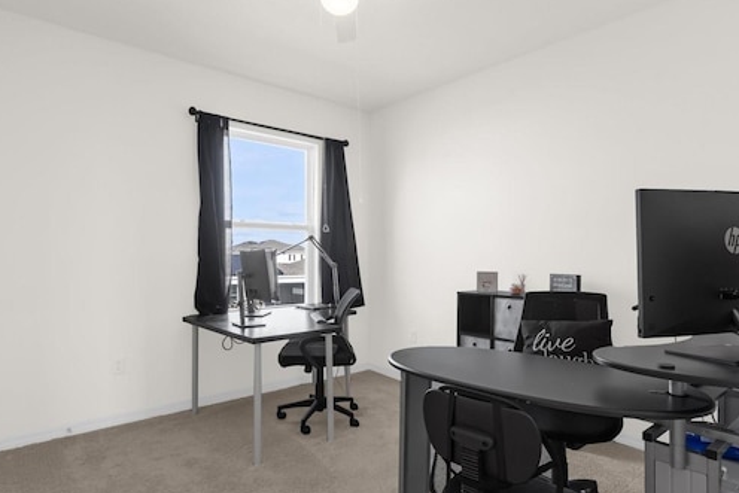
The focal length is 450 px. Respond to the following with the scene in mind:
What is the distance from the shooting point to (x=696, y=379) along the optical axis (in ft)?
3.67

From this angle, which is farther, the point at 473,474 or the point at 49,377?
the point at 49,377

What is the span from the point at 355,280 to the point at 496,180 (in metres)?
1.80

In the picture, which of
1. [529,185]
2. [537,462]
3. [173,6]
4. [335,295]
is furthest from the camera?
[335,295]

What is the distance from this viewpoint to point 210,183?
12.7 feet

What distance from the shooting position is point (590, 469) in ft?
8.47

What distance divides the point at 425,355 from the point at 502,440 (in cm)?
71

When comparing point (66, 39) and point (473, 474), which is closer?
point (473, 474)

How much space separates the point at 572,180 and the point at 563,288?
0.79 metres

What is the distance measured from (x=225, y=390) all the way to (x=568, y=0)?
3.95 m

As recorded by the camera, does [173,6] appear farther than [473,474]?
Yes

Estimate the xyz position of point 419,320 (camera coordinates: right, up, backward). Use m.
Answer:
(0.50, -0.74, -4.45)

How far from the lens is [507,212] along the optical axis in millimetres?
3722

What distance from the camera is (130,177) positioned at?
3.57 m

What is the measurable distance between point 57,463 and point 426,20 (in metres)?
3.70

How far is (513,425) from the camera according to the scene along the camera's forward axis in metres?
1.16

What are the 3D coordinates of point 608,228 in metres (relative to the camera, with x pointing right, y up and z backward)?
(1.66, 0.12, -3.09)

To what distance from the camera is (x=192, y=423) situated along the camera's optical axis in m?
3.44

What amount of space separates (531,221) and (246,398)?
2874mm

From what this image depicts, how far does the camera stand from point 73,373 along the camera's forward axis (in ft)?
10.7

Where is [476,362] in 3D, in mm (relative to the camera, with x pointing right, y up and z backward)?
(423, -460, -1756)

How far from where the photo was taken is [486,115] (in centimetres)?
390

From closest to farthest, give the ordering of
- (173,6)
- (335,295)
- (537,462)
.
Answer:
(537,462) < (173,6) < (335,295)
